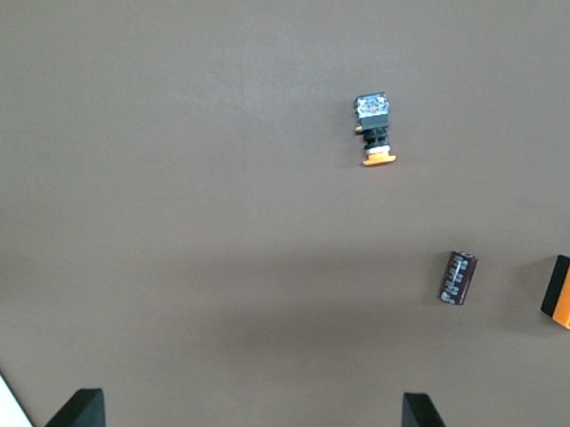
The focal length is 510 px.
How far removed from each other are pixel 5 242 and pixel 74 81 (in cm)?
22.1

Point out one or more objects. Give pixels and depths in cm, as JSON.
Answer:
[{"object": "yellow-capped button", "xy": [372, 130], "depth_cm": 58.6}]

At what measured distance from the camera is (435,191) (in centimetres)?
61.9

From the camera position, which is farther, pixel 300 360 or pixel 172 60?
pixel 300 360

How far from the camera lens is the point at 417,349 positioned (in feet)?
2.112

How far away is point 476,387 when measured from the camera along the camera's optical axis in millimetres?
648

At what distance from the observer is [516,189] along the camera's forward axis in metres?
0.615

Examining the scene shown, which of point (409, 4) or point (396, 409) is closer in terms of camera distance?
point (409, 4)

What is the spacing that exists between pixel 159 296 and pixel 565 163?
52.9 centimetres

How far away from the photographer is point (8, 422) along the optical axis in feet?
2.072

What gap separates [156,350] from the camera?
653 millimetres

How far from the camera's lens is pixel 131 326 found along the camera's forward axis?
0.650 meters

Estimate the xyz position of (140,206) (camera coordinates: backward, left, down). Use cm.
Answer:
(-63.1, 17.9, -0.9)

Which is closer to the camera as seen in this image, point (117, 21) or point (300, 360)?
point (117, 21)

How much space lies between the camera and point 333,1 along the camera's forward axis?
59.5 centimetres

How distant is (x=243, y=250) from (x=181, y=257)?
7.8 centimetres

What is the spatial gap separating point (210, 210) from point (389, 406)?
34.4 centimetres

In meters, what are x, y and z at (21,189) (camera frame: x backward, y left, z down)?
(-0.633, 0.328, -0.030)
